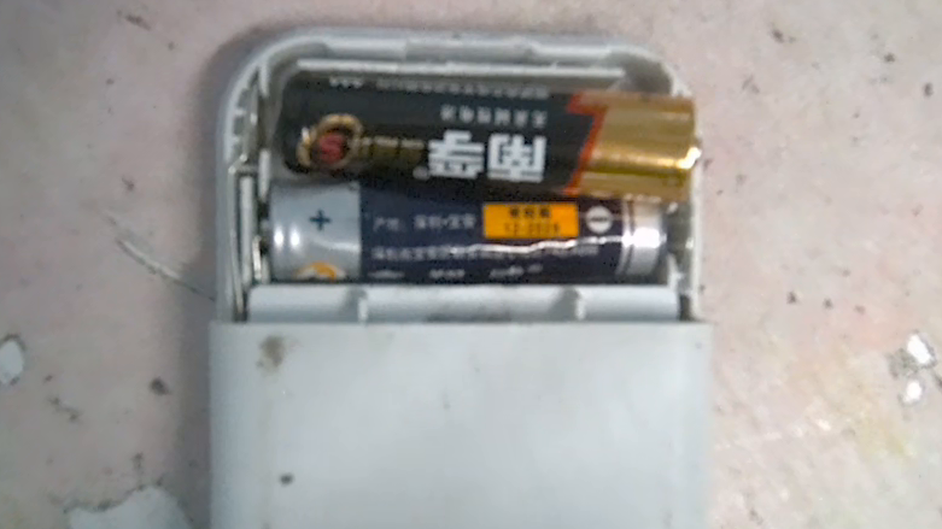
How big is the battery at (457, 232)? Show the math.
Physical size ≈ 4.4 cm
Opposite edges: (267, 230), (666, 236)
Size in pixels = √((666 - 267)² + (236 - 230)²) = 399 px
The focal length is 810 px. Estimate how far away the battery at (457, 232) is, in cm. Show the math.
Distance from the camera = focal length × physical size / size in pixels = 810 × 4.4 / 399 = 8.9 cm
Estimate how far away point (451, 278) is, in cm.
8.9
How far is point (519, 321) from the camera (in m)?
0.09
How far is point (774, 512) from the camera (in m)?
0.10
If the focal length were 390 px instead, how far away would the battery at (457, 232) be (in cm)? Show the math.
Distance from the camera = focal length × physical size / size in pixels = 390 × 4.4 / 399 = 4.3 cm
